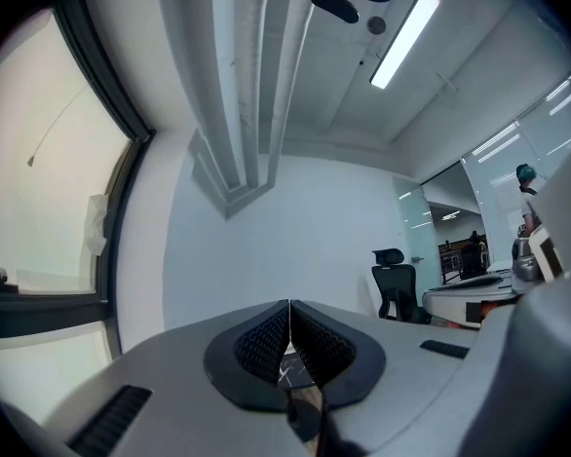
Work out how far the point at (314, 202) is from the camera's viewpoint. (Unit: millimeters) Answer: 1784 mm.
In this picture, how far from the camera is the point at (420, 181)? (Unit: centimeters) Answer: Estimated at 218.5 cm.
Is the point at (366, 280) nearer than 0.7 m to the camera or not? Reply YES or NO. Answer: NO
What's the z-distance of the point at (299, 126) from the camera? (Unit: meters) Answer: 2.259 m, roughly.
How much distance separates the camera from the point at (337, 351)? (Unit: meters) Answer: The point at (337, 351) sits about 0.060 m away.
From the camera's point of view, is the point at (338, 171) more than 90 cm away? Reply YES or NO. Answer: YES
